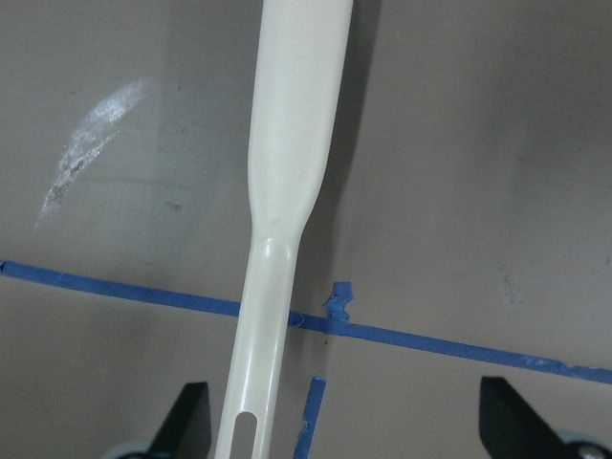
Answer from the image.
- farther item, the spot at (530, 270) vs the spot at (265, 110): The spot at (530, 270).
- depth of the spot at (362, 397): 10.5 inches.
- measured depth of the spot at (527, 229): 9.9 inches.
- the spot at (491, 197) distance to camera: 9.7 inches.
- camera-to-spot at (426, 221) distance: 9.7 inches.
- estimated depth of the spot at (378, 299): 10.0 inches.
